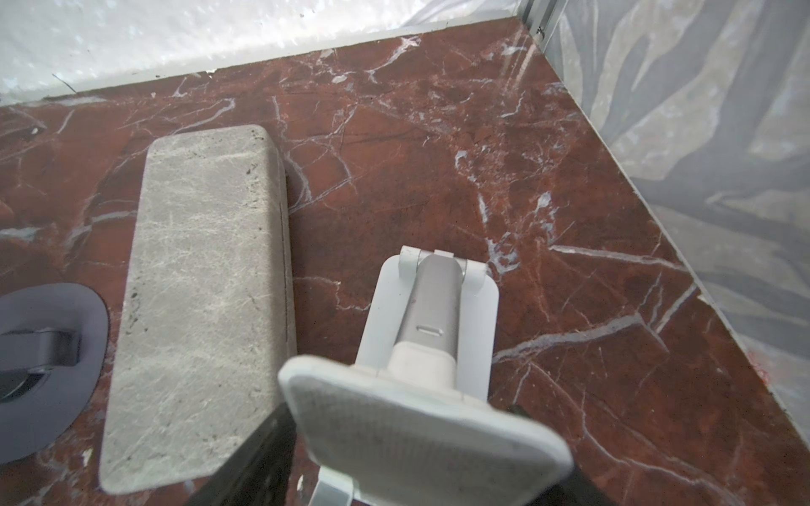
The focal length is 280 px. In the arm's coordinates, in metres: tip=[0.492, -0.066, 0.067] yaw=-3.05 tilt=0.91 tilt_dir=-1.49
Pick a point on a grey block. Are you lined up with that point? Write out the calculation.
Grey block: pixel (197, 306)
Where the gripper would land if it went straight down: (396, 411)
Offset right in the image ≈ -0.090 m
Offset up in the image ≈ 0.039 m
Image right, in the arm's axes = (cos(yaw), sin(yaw)) = (cos(-3.05), sin(-3.05)) = (-0.996, -0.091)
Image up, in the arm's axes = (-sin(yaw), cos(yaw)) = (0.091, -0.996)
Move = offset right * image right + offset up * image up = -0.090 * (-0.996, -0.091) + 0.039 * (0.091, -0.996) = (0.093, -0.031) m
Target = tip + move = (0.492, -0.066) + (0.093, -0.031) = (0.585, -0.097) m
Distance to move = sqrt(0.093^2 + (-0.031)^2) = 0.098 m
Lined up (within 0.02 m)? 0.098 >= 0.02, so no
